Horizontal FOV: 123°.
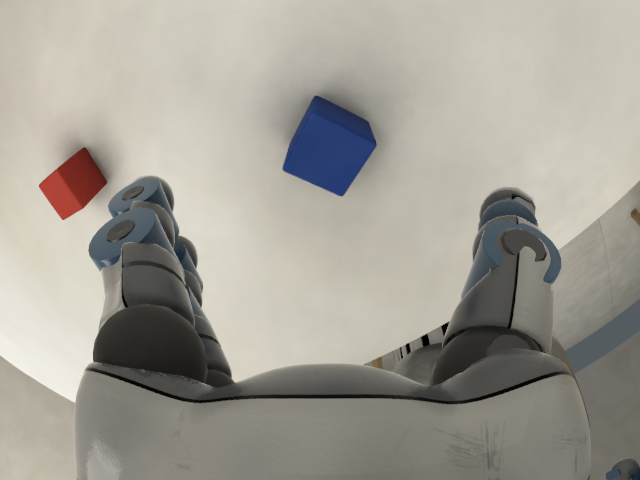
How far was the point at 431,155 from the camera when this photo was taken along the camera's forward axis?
176 millimetres

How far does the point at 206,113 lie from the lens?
161mm

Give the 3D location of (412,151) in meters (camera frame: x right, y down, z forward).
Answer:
(0.058, -0.055, 0.175)

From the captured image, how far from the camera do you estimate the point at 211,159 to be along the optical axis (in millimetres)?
182

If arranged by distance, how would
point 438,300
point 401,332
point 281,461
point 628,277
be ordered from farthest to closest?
1. point 628,277
2. point 401,332
3. point 438,300
4. point 281,461

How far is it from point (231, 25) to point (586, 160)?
0.266 m

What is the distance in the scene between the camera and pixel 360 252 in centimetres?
23.3

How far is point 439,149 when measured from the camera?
173 mm

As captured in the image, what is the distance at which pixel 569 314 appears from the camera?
1.666 metres

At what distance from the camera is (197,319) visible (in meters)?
0.088

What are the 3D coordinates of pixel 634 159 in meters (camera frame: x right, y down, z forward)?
(0.281, -0.072, 0.153)

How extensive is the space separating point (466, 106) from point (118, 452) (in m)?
0.204

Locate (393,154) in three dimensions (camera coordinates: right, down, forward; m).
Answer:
(0.046, -0.053, 0.178)

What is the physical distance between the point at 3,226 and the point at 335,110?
1.379ft

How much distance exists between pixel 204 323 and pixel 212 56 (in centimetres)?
14.1

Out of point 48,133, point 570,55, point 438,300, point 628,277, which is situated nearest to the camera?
point 570,55

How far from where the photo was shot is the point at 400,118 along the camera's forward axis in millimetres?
162

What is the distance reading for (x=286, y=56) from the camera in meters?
0.140

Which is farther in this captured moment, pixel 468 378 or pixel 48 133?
pixel 48 133

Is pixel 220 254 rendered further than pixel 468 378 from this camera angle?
Yes

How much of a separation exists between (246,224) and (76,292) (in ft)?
0.945

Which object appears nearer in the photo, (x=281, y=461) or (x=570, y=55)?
(x=281, y=461)

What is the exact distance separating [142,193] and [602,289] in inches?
101.99
